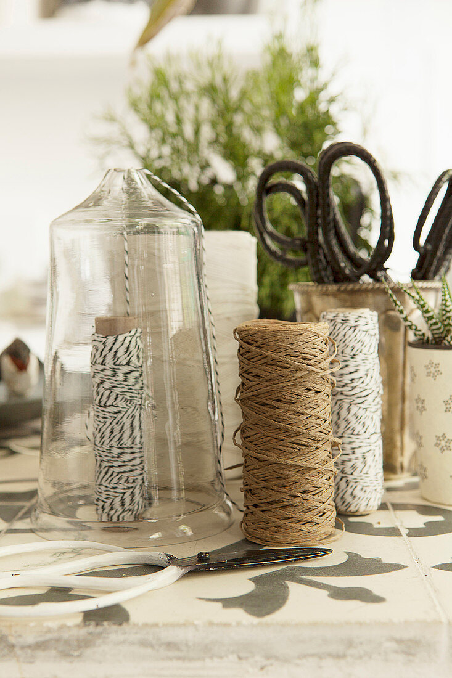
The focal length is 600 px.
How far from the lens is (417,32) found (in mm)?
1215

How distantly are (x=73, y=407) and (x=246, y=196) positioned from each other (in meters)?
0.39

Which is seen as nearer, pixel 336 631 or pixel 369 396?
pixel 336 631

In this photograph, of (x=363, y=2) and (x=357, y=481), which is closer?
(x=357, y=481)

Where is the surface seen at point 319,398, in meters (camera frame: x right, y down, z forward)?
(0.06, 0.04, 0.39)

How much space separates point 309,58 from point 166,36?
1.36ft

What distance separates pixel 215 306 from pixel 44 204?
983 millimetres

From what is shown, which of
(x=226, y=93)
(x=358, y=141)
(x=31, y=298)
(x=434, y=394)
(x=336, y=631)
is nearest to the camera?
(x=336, y=631)

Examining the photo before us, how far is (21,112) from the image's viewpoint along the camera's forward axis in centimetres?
134

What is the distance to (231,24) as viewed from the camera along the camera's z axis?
1.07m

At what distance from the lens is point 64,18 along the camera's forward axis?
43.0 inches

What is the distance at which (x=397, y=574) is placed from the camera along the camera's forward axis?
1.16ft

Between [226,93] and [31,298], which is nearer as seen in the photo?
[226,93]

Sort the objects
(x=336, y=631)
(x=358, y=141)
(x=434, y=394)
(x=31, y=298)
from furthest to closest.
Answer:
(x=31, y=298) > (x=358, y=141) > (x=434, y=394) > (x=336, y=631)

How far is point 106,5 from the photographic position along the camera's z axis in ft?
3.53

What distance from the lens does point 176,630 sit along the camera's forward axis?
0.30 m

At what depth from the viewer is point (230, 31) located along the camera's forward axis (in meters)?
1.07

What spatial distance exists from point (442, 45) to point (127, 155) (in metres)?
0.68

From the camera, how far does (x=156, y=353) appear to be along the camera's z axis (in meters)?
0.42

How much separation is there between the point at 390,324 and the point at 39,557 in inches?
12.5

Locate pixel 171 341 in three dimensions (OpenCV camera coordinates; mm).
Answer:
(-38, 2, 426)

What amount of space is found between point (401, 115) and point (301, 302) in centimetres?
86

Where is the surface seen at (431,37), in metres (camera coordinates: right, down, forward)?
(0.42, -0.61, 1.22)
